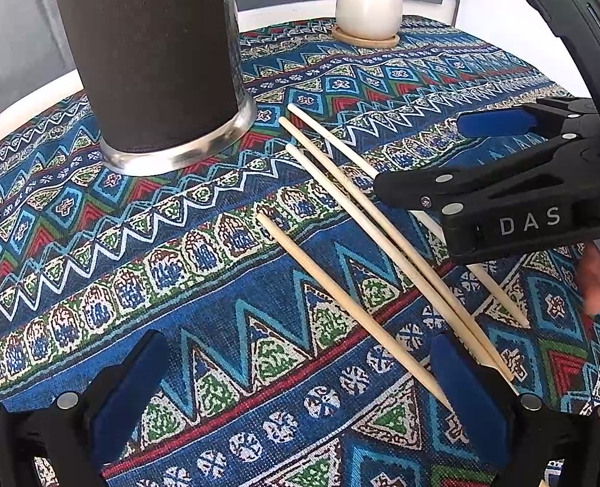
Q: What depth does the camera see point (147, 479) at, in centimeters?
A: ~8.2 cm
Q: how far away is point (232, 446) from the camera in this shot
I need it in centimeters.
A: ~9.2 cm
Q: Which is closer to where the photo was taken from, point (239, 162) or point (458, 483)?
A: point (458, 483)
Q: Not the pixel distance, the real one: how far is point (458, 483) from point (175, 90), in centimeters?
A: ~22.0 cm
Q: If you measured from the camera, would point (84, 363) or point (175, 90) be closer?
A: point (84, 363)
Q: How long would a straight line from point (239, 162) to point (374, 402) be, in centimeters?
A: ~14.2 cm
Q: Could you estimate how far point (374, 402) is from the camera, in centimeters?
A: ~10.2 cm
